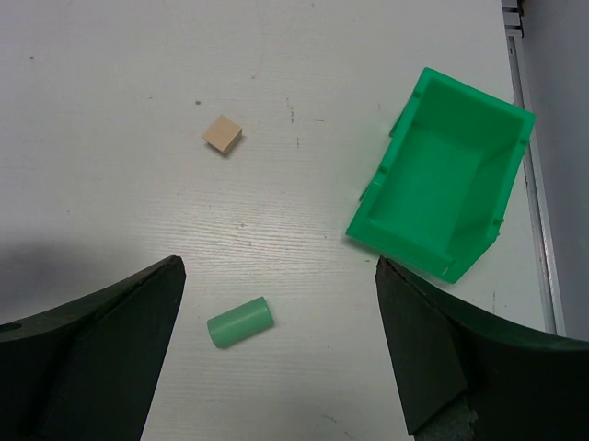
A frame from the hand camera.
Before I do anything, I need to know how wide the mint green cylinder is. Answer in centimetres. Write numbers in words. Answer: Three centimetres.
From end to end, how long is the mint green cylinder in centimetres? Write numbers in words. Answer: Six centimetres.
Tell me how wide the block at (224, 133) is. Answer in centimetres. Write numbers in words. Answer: Three centimetres.
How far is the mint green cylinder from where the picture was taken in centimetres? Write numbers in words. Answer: Thirty-four centimetres.
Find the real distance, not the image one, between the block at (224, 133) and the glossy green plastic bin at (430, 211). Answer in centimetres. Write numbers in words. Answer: Twenty-five centimetres.
